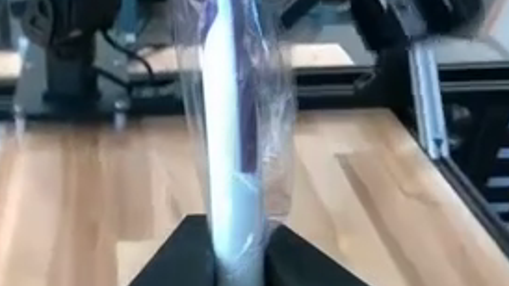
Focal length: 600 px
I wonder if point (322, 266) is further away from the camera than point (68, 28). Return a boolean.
false
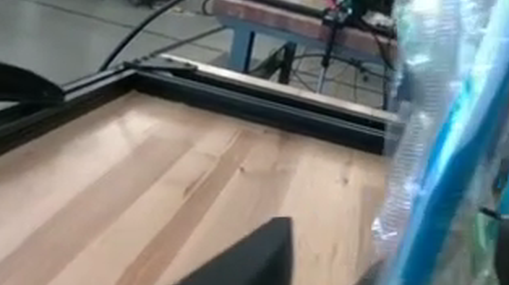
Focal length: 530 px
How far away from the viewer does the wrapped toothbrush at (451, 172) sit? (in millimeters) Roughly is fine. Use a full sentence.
In this image, the depth of the wrapped toothbrush at (451, 172) is roughly 92 mm.
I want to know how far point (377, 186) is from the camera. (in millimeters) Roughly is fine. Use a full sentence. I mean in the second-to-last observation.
The z-distance from the camera to point (377, 186) is 579 mm.
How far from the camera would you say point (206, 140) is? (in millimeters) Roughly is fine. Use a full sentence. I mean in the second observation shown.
In camera coordinates, point (206, 140) has a depth of 462 mm.
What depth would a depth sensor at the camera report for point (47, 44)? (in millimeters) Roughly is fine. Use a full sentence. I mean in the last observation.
Point (47, 44) lies at roughly 3521 mm from the camera.
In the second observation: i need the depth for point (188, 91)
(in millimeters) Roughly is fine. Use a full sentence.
The z-distance from the camera to point (188, 91) is 542 mm.
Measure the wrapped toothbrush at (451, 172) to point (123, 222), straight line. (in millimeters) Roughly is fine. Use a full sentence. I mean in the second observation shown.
The wrapped toothbrush at (451, 172) and point (123, 222) are 255 mm apart.
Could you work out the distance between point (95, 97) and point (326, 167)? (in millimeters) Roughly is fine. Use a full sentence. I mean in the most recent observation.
Measured point to point, point (95, 97) and point (326, 167) are 207 mm apart.
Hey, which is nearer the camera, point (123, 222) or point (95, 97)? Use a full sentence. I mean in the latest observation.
Of point (123, 222) and point (95, 97), nearest the camera position is point (123, 222).
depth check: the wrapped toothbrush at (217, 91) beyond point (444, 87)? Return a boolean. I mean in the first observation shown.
false
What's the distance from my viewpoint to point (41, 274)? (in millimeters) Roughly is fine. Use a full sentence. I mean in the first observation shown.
Measured from the camera, point (41, 274) is 444 mm away.
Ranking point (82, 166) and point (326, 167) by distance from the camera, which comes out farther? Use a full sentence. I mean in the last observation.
Between point (82, 166) and point (326, 167), the more distant from the lens is point (326, 167).
